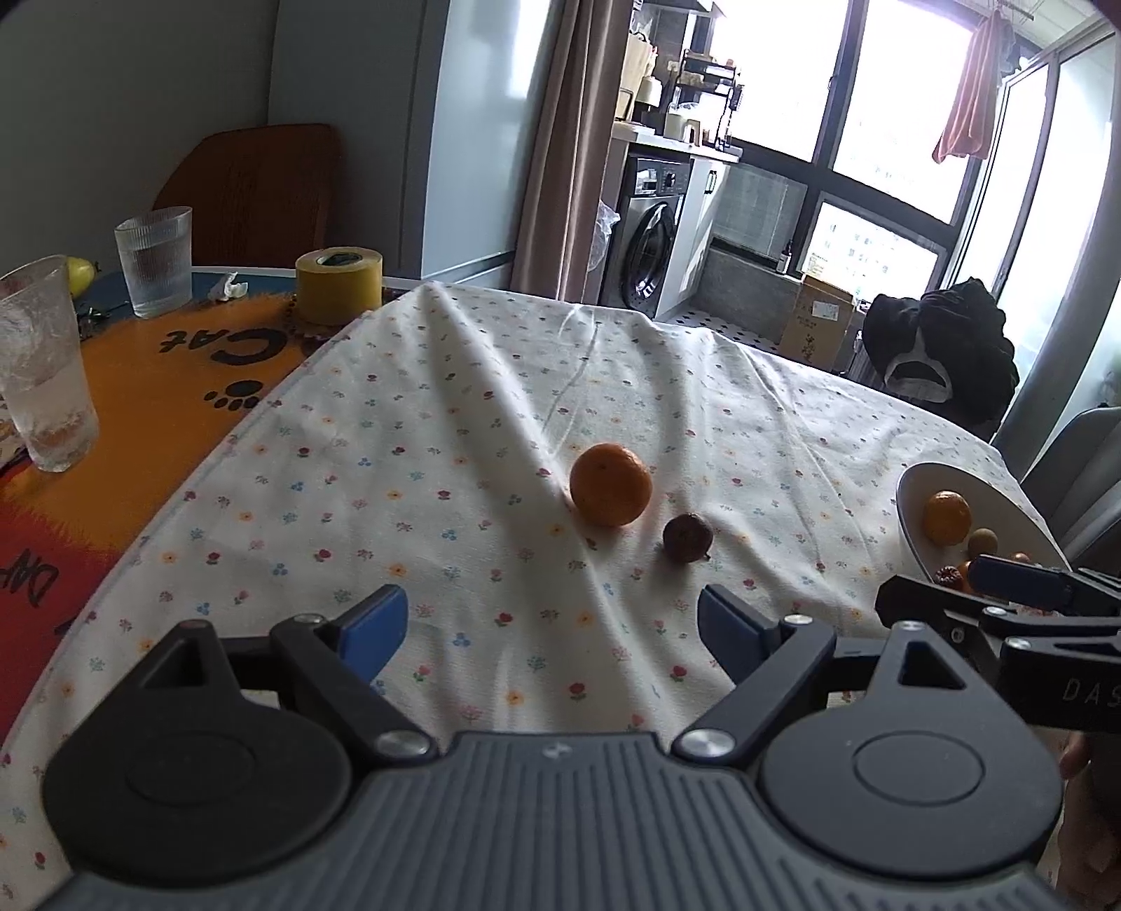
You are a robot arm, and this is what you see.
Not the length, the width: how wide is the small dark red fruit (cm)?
2.6
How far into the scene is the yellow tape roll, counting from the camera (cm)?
39.1
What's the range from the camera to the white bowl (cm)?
29.8
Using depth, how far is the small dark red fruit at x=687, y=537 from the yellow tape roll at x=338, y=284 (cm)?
33.9
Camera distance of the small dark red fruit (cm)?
25.3
